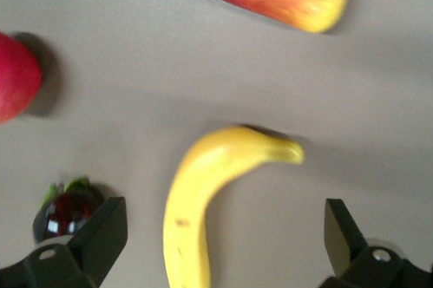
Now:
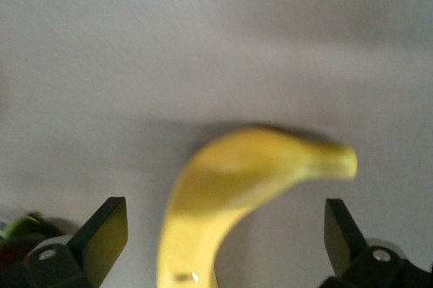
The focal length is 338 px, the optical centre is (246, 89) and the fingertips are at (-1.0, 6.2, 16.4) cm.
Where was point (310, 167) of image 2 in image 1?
[270, 154]
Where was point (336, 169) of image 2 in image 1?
[288, 157]
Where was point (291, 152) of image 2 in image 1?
[258, 143]
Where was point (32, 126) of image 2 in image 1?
[91, 115]
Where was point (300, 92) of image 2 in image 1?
[270, 104]
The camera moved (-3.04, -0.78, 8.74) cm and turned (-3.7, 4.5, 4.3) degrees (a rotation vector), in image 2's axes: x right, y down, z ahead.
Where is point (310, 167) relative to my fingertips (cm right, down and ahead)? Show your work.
Match in image 1: (270, 154)
Lens distortion: small
With the camera's turn undone = (270, 154) rotated by (3.7, -4.5, -4.3) degrees = (247, 131)
Disparity in x = 247 - 310 = -63 px
Pixels from centre = 247 - 246 = 1 px
Depth = (focal length * move right - pixels from centre * move ahead) / disparity = (338 * (-3.04) - 1 * 8.74) / (-63) = (-1027.52 - 8.74) / (-63) = -1036.26 / (-63) = 16.4 cm
Right of the camera = (x - centre x) * depth / focal length = (310 - 246) * 16.4 / 338 = 3.1 cm
Down from the camera = (y - centre y) * depth / focal length = (167 - 89) * 16.4 / 338 = 3.8 cm
From the fingertips = (right, down, depth) - fingertips = (3.1, 3.8, 16.4) - (-1.0, 6.2, 16.4) = (4.1, -2.4, 0.0) cm
Would the fingertips close on that exact spot? no
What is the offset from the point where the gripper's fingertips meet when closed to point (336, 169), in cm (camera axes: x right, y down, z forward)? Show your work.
Match in image 1: (288, 157)
Lens distortion: small
With the camera's turn undone = (288, 157) rotated by (3.7, -4.5, -4.3) degrees = (265, 132)
Disparity in x = 265 - 336 = -71 px
Pixels from centre = 265 - 246 = 19 px
Depth = (focal length * move right - pixels from centre * move ahead) / disparity = (338 * (-3.04) - 19 * 8.74) / (-71) = (-1027.52 - 166.06) / (-71) = -1193.58 / (-71) = 16.8 cm
Right of the camera = (x - centre x) * depth / focal length = (336 - 246) * 16.8 / 338 = 4.5 cm
Down from the camera = (y - centre y) * depth / focal length = (169 - 89) * 16.8 / 338 = 4.0 cm
From the fingertips = (right, down, depth) - fingertips = (4.5, 4.0, 16.8) - (-1.0, 6.2, 16.4) = (5.5, -2.2, 0.4) cm
Would the fingertips close on that exact spot? no
